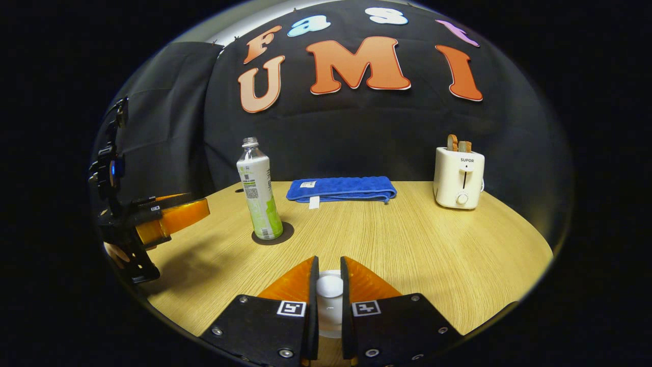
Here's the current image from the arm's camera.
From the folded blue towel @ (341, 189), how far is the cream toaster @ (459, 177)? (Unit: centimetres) 35.7 cm
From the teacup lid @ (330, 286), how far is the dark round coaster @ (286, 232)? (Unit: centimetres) 24.1 cm
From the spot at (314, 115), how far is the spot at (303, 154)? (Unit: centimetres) 19.3 cm
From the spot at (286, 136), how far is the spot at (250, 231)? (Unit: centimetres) 48.5 cm
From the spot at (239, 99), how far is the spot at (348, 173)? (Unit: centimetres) 68.9 cm
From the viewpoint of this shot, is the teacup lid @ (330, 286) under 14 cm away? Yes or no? Yes
